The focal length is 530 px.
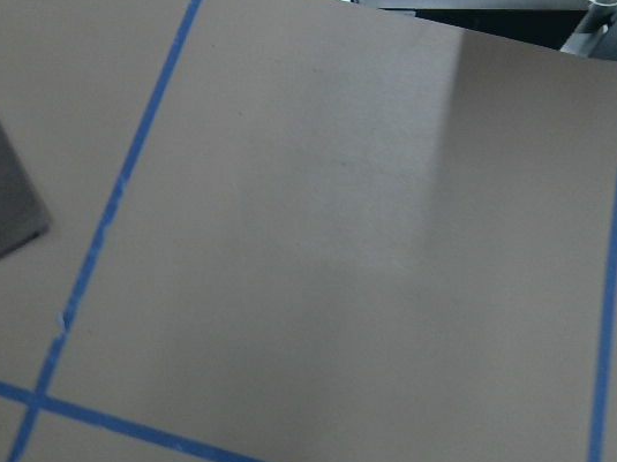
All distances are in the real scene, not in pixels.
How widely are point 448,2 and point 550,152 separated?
20.0 cm

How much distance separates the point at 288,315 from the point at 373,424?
102mm

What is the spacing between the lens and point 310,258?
42.7 cm

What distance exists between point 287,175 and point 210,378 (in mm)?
174

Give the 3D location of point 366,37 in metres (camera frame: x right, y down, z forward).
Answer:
(0.053, -0.177, 0.486)

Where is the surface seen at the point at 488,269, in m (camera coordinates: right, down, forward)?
(0.144, 0.030, 0.427)

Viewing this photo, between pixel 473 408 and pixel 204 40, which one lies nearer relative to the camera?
pixel 473 408

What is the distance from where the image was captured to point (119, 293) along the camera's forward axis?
417 millimetres

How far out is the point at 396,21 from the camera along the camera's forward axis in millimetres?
492

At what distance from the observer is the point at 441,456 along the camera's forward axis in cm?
38.7

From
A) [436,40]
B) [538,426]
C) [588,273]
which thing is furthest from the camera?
[436,40]

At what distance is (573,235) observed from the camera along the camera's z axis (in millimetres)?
436

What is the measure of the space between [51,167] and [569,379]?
0.448 meters

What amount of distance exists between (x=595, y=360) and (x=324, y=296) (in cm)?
21.2

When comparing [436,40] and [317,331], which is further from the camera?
[436,40]

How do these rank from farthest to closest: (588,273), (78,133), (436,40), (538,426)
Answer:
(436,40) > (78,133) > (588,273) > (538,426)

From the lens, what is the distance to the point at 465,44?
0.486 m

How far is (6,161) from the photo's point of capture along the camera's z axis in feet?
1.465

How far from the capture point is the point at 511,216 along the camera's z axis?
1.443ft

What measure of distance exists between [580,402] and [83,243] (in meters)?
0.403

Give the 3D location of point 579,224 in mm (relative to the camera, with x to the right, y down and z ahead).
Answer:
(222, -6, 439)

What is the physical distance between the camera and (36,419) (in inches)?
15.33
